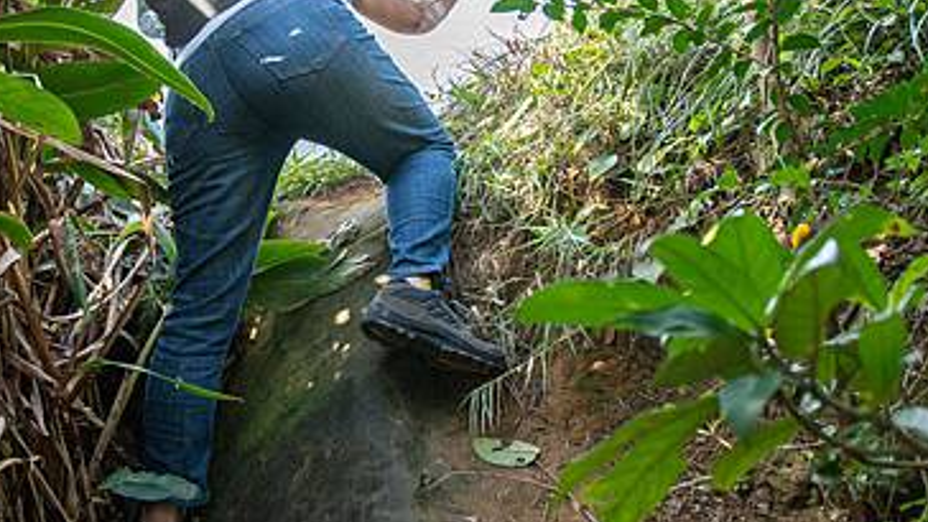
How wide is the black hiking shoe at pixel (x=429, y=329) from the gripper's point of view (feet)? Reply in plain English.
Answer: roughly 0.3 ft
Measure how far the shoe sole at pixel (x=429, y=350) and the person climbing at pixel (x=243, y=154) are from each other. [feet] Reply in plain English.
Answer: Straight line: 1.7 ft.
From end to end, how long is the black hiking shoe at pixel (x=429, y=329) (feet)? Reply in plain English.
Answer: It comes to about 0.8 ft.
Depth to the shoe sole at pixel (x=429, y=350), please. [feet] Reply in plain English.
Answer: Somewhere near 8.2 ft.
